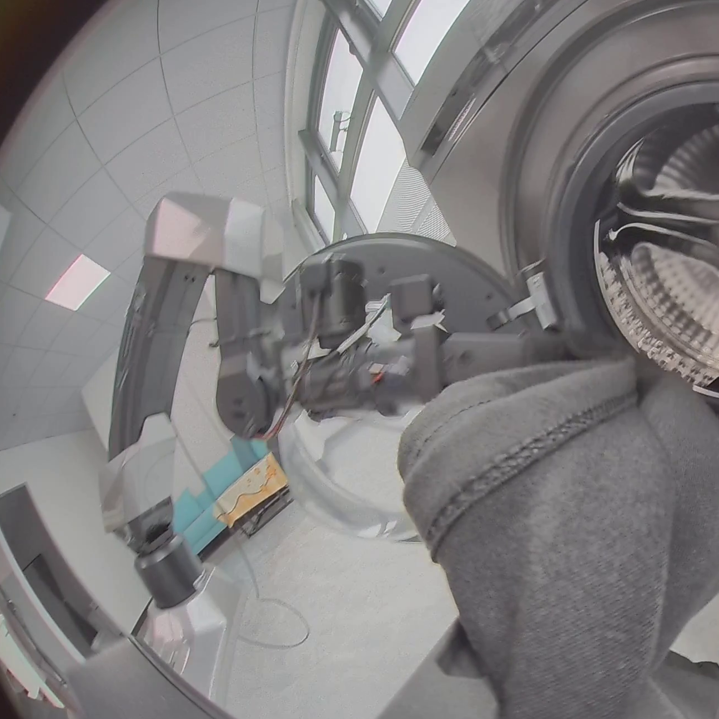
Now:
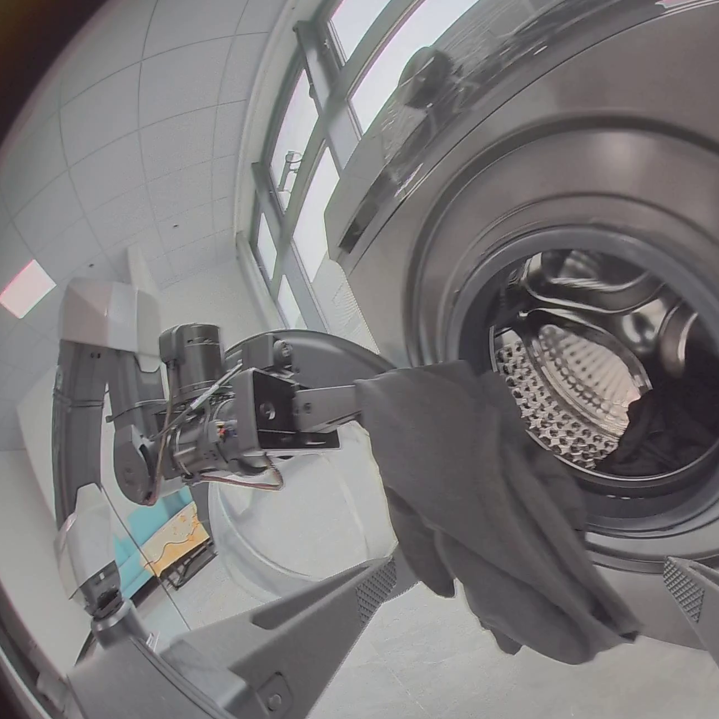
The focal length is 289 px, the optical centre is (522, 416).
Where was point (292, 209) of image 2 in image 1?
[347, 167]
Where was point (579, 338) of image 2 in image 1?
[678, 256]
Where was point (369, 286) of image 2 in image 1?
[456, 186]
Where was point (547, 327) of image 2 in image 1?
[640, 246]
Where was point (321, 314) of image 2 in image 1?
hidden
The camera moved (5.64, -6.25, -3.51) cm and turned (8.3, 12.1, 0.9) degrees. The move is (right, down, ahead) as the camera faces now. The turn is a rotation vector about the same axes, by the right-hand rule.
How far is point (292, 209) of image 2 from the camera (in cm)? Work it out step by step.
Same point in image 1: (347, 167)
Lens distortion: too large to triangulate
Depth ≈ 145.1 cm
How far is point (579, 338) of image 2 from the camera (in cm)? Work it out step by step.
Same point in image 1: (678, 256)
Lens distortion: too large to triangulate
Depth ≈ 54.1 cm
